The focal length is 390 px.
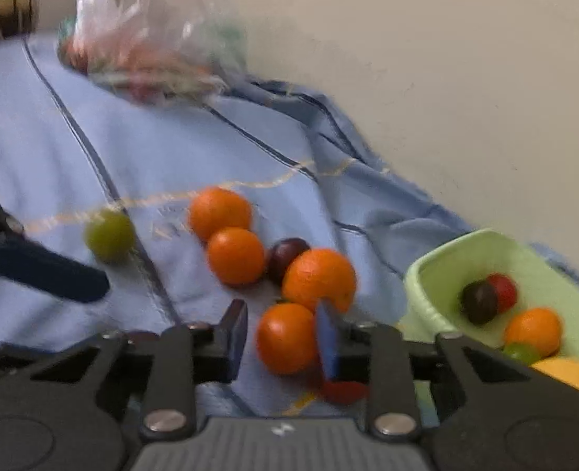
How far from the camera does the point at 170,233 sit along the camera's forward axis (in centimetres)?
22.3

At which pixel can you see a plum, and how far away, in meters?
[480, 301], 0.230 meters

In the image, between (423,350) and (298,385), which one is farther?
(298,385)

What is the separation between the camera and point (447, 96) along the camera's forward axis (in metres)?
0.329

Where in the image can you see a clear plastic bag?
(153, 22)

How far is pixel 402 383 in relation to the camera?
0.239 feet

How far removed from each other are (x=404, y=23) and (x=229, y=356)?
35.3 cm

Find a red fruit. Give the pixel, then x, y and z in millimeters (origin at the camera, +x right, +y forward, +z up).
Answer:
[344, 392], at (24, 156, -67)

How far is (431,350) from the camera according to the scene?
9.2 centimetres

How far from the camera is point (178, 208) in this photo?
244mm

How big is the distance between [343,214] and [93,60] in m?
0.332

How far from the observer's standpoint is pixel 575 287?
0.232 meters

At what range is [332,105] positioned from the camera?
405mm

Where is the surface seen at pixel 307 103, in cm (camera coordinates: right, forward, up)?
(2.1, 41.5, 14.5)

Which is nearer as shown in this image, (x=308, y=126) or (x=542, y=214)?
(x=542, y=214)

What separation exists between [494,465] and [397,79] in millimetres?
373

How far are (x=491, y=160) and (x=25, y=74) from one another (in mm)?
507

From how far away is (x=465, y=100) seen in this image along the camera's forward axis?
319 millimetres

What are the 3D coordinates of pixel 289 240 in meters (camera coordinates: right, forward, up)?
(0.000, 0.215, -0.003)

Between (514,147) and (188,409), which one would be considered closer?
(188,409)
